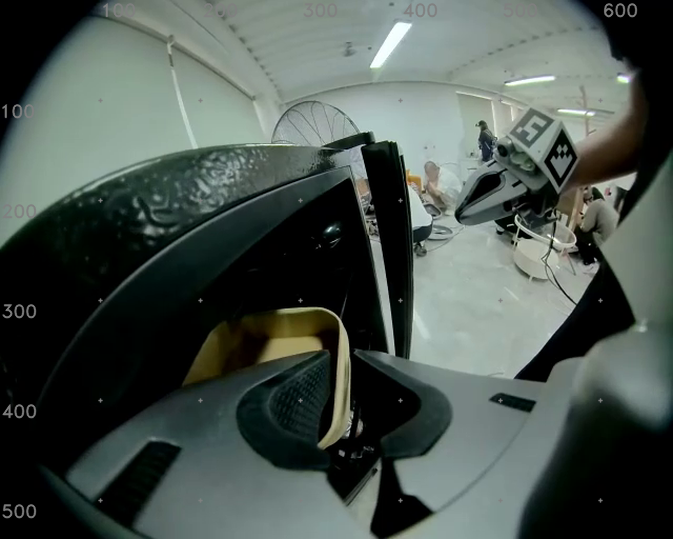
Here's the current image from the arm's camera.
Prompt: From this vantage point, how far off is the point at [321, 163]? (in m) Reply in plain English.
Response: Looks like 0.109 m.

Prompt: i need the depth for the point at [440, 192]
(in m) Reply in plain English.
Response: Around 2.054 m.

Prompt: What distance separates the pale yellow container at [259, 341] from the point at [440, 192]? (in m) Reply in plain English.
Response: About 2.842 m.

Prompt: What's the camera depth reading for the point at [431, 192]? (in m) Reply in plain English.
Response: Close to 2.240 m.

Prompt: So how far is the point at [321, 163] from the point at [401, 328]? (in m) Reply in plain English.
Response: My estimate is 0.410 m.

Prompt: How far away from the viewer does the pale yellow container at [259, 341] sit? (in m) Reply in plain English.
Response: 0.157 m or so.

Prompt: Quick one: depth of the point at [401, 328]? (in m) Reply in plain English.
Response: 0.390 m, roughly.

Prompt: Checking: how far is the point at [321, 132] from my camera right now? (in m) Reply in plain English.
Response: Around 0.745 m.

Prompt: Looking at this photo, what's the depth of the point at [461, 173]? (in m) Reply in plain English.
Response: About 2.622 m.

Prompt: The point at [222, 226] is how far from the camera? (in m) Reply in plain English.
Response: The camera is 0.040 m from the point at [222, 226].

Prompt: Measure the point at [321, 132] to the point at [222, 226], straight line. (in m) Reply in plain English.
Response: roughly 1.063 m

